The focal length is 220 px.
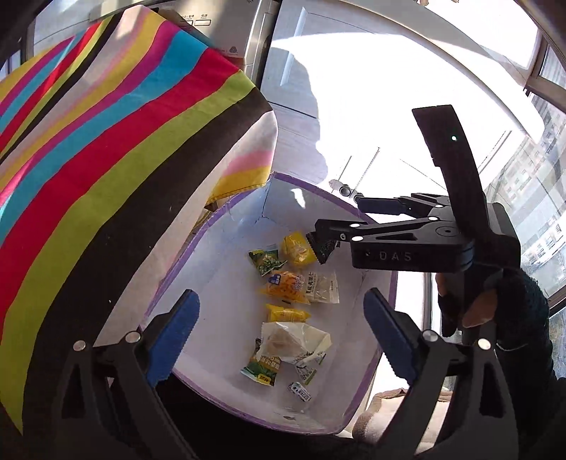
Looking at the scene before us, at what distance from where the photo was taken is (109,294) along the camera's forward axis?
10.0 cm

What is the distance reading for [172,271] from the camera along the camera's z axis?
21.5 cm

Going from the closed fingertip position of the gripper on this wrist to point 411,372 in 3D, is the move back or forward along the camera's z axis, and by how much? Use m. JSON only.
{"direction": "back", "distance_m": 0.074}

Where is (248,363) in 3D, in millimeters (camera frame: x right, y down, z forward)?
(-47, 184, 265)

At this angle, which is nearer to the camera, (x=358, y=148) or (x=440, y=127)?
(x=440, y=127)

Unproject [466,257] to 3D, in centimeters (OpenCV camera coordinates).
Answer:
(10.6, 1.5, 9.1)

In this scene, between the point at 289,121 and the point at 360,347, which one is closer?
the point at 360,347

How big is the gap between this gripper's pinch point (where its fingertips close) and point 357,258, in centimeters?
5.2

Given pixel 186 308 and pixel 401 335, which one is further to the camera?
pixel 186 308

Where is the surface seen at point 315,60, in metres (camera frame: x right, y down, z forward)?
(0.058, -0.303, 0.293)

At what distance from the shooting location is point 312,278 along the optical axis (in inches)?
14.06

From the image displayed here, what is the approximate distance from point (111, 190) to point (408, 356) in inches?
7.68

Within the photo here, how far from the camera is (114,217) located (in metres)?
0.110

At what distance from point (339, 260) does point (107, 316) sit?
0.369 metres

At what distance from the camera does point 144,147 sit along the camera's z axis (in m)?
0.152

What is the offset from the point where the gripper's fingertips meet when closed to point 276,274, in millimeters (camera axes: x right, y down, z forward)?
(-8, 28, 195)

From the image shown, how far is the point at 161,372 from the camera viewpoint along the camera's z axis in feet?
0.201

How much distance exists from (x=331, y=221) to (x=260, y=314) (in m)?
0.202

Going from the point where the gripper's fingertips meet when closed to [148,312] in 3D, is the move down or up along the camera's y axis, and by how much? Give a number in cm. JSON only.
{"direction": "down", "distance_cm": 4.8}

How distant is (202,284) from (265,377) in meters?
0.165

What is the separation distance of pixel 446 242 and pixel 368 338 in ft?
0.670

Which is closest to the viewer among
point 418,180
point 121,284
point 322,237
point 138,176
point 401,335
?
point 401,335

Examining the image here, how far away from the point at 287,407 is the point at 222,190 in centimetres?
32.1

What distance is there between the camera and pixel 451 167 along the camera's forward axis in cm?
9.4

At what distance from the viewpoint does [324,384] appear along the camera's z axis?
26.0 cm

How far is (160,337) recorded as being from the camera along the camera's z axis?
0.222 feet

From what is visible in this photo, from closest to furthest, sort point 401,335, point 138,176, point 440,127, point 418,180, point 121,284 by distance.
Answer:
point 401,335, point 440,127, point 121,284, point 138,176, point 418,180
